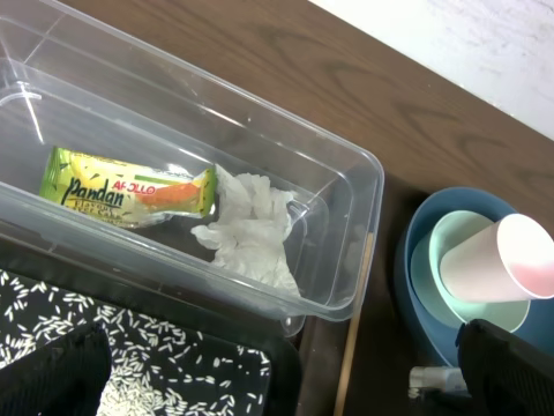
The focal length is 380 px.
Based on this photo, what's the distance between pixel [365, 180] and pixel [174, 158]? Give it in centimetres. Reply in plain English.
The distance is about 17.1 cm.

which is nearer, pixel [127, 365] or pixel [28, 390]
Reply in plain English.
Pixel [28, 390] is closer to the camera.

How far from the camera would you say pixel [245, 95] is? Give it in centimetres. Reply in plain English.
Estimated at 27.2 cm.

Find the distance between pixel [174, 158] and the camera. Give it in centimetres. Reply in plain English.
Maybe 34.2 cm.

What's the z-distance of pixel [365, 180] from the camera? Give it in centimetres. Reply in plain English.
29.2 cm from the camera.

